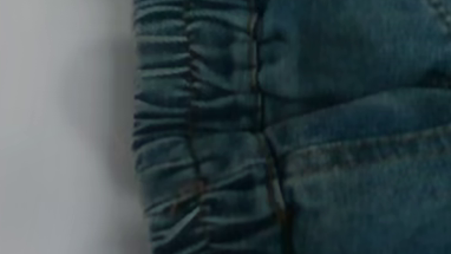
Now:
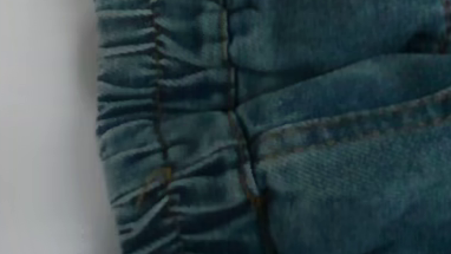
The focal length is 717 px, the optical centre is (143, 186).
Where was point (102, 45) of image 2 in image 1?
[140, 67]
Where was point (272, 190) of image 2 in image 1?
[297, 205]
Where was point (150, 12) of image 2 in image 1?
[186, 39]
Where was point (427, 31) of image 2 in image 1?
[440, 69]
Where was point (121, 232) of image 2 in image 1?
[153, 238]
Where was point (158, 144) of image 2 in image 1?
[191, 159]
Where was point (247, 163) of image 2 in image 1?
[275, 180]
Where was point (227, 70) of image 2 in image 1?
[255, 95]
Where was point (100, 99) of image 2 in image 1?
[137, 116]
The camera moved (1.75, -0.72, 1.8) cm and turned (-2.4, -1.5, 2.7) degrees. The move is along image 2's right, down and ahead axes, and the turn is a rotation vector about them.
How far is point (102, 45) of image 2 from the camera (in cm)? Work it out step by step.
Same point in image 1: (140, 67)
Lens distortion: small
Without the rotation = (140, 67) rotated by (2.4, 1.5, -2.7) degrees = (152, 36)
Shift in x = 152 - 102 = 50 px
Pixels from centre = 152 - 143 = 9 px
Depth = (focal length * move right - pixels from centre * move ahead) / shift = (717 * 1.75 - 9 * 1.8) / 50 = (1254.75 - 16.2) / 50 = 1238.55 / 50 = 24.8 cm
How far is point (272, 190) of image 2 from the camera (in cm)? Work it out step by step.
Same point in image 1: (297, 205)
Lens distortion: small
Without the rotation = (297, 205) rotated by (2.4, 1.5, -2.7) degrees = (317, 167)
Shift in x = 317 - 272 = 45 px
Pixels from centre = 317 - 143 = 174 px
Depth = (focal length * move right - pixels from centre * move ahead) / shift = (717 * 1.75 - 174 * 1.8) / 45 = (1254.75 - 313.2) / 45 = 941.55 / 45 = 20.9 cm
